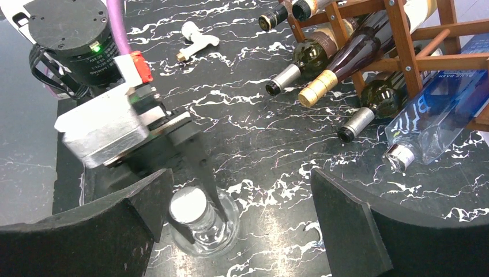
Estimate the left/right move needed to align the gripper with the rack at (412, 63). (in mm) right by 260
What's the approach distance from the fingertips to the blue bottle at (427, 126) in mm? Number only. 141
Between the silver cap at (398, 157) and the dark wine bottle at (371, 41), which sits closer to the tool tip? silver cap
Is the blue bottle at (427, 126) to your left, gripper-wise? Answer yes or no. No
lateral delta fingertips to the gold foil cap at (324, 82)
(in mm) right by 129
